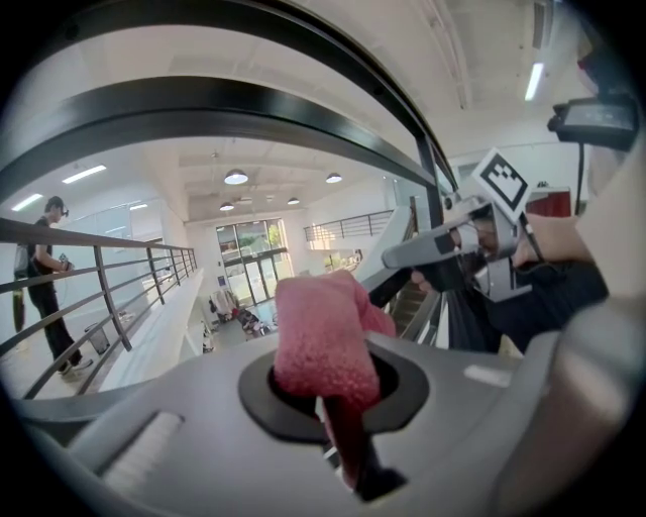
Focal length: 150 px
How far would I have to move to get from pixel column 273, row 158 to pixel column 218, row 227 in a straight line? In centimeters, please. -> 396.8 centimeters.
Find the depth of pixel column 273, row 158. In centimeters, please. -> 417.1 centimeters.
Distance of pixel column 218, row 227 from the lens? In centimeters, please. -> 587.4 centimeters.
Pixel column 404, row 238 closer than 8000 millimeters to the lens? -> Yes.
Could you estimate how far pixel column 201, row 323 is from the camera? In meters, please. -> 3.077 meters.
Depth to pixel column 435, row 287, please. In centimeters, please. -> 17.9 centimeters.
